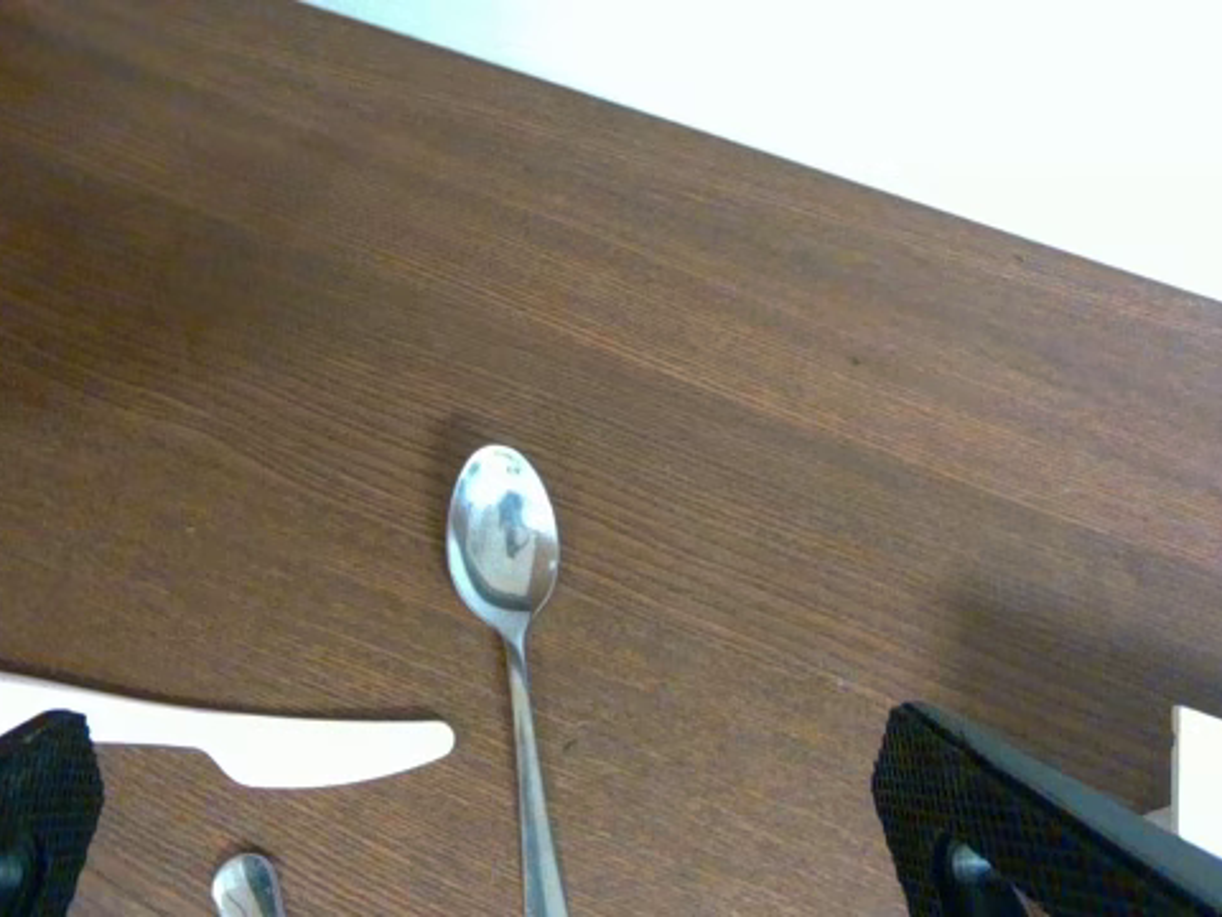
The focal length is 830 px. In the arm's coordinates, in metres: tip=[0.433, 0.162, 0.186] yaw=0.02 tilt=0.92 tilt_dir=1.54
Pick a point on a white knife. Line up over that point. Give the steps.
White knife: pixel (278, 752)
Where the gripper would land: (455, 832)
Error right in the picture ~ -0.061 m
Error up in the picture ~ 0.023 m
Picture right, in the arm's axes = (cos(yaw), sin(yaw)) = (cos(0.02), sin(0.02)) = (1.000, 0.020)
Picture up, in the arm's axes = (-sin(yaw), cos(yaw)) = (-0.020, 1.000)
Move = error right * picture right + error up * picture up = -0.061 * (1.000, 0.020) + 0.023 * (-0.020, 1.000) = (-0.061, 0.022) m
Target = tip + move = (0.433, 0.162) + (-0.061, 0.022) = (0.372, 0.184) m
Length of the move = sqrt((-0.061)**2 + 0.022**2) = 0.065 m
Lined up already (within 0.02 m)? 0.065 >= 0.02, so no
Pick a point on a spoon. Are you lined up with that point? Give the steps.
Spoon: pixel (500, 518)
Where the gripper would land: (455, 832)
Error right in the picture ~ 0.013 m
Error up in the picture ~ 0.102 m
Picture right, in the arm's axes = (cos(yaw), sin(yaw)) = (cos(0.02), sin(0.02)) = (1.000, 0.020)
Picture up, in the arm's axes = (-sin(yaw), cos(yaw)) = (-0.020, 1.000)
Move = error right * picture right + error up * picture up = 0.013 * (1.000, 0.020) + 0.102 * (-0.020, 1.000) = (0.011, 0.102) m
Target = tip + move = (0.433, 0.162) + (0.011, 0.102) = (0.444, 0.264) m
Length of the move = sqrt(0.011**2 + 0.102**2) = 0.103 m
Lined up (within 0.02 m)? 0.103 >= 0.02, so no
